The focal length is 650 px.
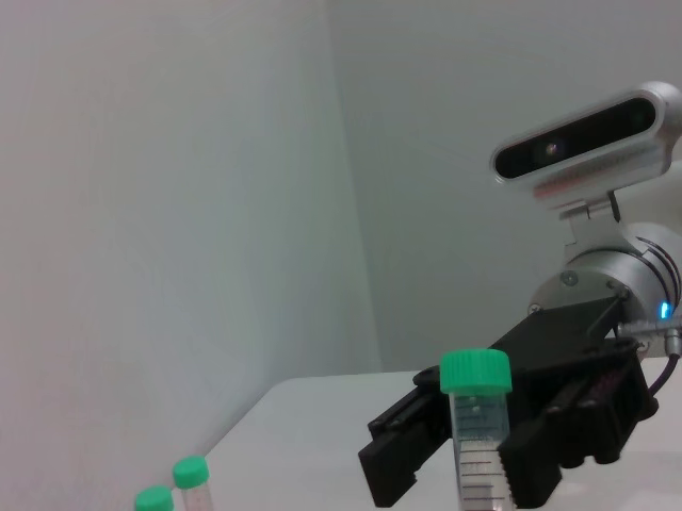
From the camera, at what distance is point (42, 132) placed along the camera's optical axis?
0.50 m

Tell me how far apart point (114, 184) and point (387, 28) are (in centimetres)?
56.3

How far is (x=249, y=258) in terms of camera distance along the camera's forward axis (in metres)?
0.77

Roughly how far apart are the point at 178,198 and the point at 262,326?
0.21m

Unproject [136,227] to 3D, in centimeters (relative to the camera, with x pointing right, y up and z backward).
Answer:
(-18.0, 2.9, -59.7)

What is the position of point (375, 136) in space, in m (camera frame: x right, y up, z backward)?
(0.066, 0.192, -1.022)

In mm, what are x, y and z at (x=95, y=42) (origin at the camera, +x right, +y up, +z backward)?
(-205, 186, -563)

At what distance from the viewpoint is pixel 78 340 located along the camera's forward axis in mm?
521

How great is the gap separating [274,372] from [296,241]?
18.7 cm

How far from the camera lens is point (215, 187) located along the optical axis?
718 millimetres

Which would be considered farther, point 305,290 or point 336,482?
point 305,290

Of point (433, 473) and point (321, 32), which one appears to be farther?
point (321, 32)

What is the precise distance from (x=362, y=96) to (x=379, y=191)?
15.0cm

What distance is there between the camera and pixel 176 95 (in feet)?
2.19

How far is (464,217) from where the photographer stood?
100.0cm

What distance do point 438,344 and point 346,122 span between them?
388 mm

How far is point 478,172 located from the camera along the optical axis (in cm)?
97.7

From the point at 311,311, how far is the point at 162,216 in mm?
331

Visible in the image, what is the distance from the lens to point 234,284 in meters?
0.74

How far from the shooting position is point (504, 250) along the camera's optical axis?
989 millimetres

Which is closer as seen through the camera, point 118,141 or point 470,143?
point 118,141
